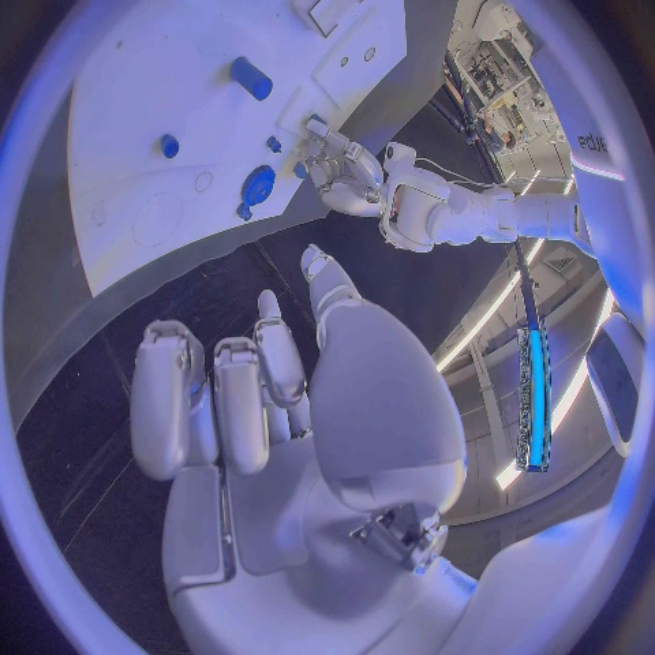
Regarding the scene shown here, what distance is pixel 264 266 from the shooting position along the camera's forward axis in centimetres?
102.0

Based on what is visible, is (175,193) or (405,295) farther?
(405,295)

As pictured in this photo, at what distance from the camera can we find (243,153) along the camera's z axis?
0.18 meters

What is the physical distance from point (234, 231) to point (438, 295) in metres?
1.23

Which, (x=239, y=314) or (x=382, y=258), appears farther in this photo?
(x=382, y=258)

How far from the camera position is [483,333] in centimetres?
206.2

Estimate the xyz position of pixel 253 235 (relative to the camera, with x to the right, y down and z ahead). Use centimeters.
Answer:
(-15.8, -17.2, 39.2)

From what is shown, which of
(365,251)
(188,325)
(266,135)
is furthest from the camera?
(365,251)

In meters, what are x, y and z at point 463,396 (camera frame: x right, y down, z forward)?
(2.033, 0.793, 2.102)

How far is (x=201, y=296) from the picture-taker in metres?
0.72

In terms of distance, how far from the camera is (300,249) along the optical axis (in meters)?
1.03

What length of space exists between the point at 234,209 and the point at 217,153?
0.398 feet

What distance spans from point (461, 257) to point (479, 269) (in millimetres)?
200

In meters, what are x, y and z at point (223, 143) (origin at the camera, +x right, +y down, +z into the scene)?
(-0.100, -0.150, 0.136)

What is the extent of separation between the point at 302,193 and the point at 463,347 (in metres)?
2.33

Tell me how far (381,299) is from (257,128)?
1.04 meters

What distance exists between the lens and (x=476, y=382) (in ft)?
6.70

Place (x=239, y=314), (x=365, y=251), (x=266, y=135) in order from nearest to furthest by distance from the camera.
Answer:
(x=266, y=135) < (x=239, y=314) < (x=365, y=251)

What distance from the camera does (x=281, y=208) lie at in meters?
0.40

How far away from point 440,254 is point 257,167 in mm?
1180

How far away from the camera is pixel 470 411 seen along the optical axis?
201.6 centimetres

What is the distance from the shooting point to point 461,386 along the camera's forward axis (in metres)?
2.14
